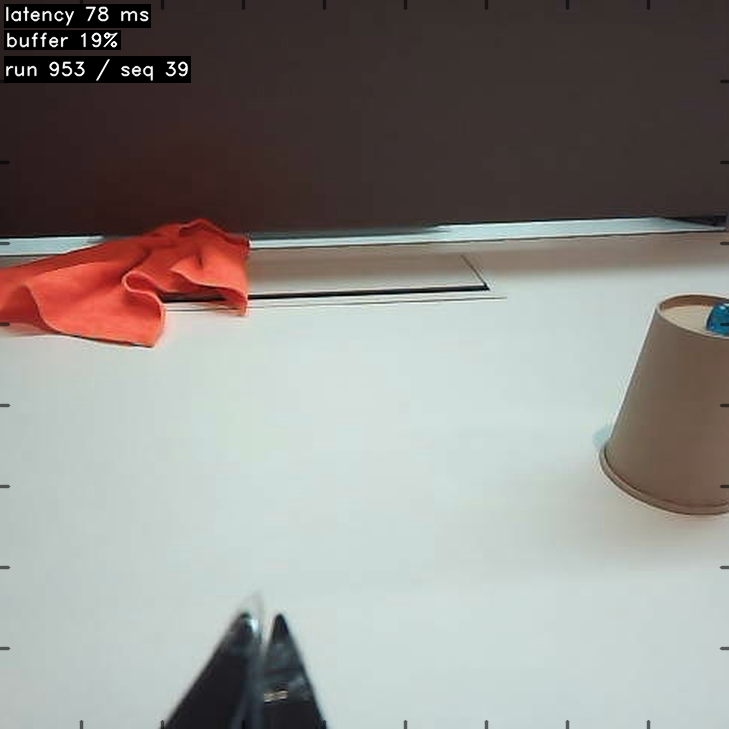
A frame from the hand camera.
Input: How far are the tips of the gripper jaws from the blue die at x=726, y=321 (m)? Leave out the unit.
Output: 0.310
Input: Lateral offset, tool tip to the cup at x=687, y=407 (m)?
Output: 0.180 to the right
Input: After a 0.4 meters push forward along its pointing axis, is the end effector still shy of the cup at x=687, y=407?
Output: no
